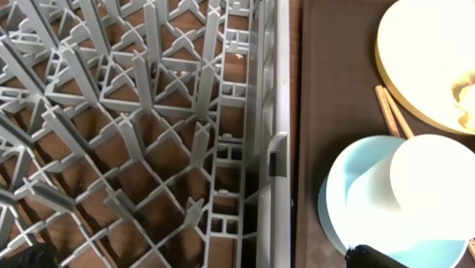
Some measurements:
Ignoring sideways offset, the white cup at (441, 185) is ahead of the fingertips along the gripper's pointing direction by 112 mm.
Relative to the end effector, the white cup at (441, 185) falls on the right.
